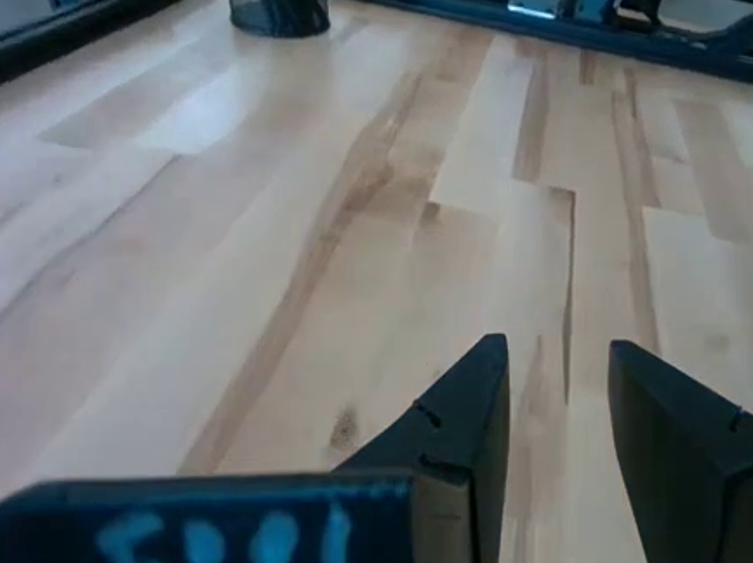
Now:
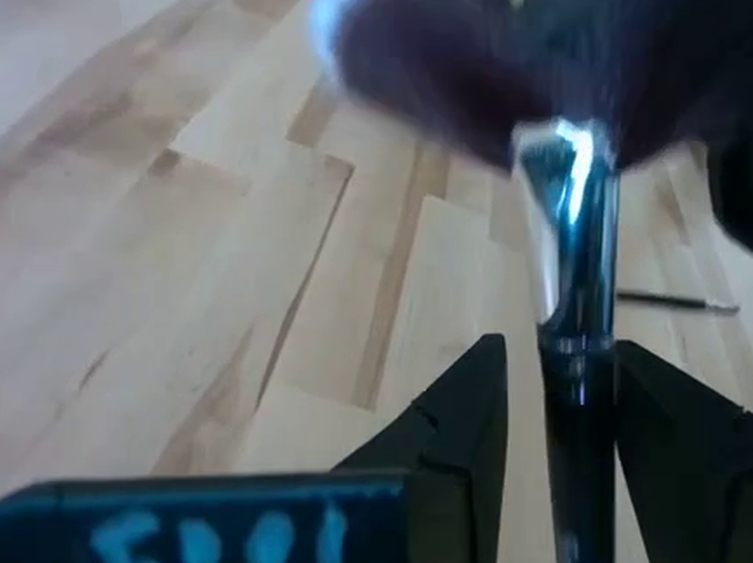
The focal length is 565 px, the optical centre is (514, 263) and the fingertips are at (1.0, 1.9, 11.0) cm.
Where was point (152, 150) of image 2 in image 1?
[418, 205]
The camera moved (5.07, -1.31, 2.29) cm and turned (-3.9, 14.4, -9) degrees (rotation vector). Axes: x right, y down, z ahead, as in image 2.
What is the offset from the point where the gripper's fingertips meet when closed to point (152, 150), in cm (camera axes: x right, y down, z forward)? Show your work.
In image 1: (418, 205)
Lens distortion: small
With the camera's turn undone = (418, 205) rotated by (3.9, -14.4, 9) degrees = (275, 132)
Shift in x = 275 - 152 = 123 px
Pixels from centre = 275 - 514 = -239 px
Depth = (focal length * move right - pixels from centre * move ahead) / shift = (565 * 5.07 - (-239) * 2.29) / 123 = (2864.55 - (-547.31)) / 123 = 3411.86 / 123 = 27.7 cm
Right of the camera ~ -18.0 cm
Down from the camera ~ -5.6 cm
Offset = (right, down, depth) - fingertips = (-18.0, -5.6, 27.7) - (1.0, 1.9, 11.0) = (-19.0, -7.5, 16.7) cm
Between the fingers? no
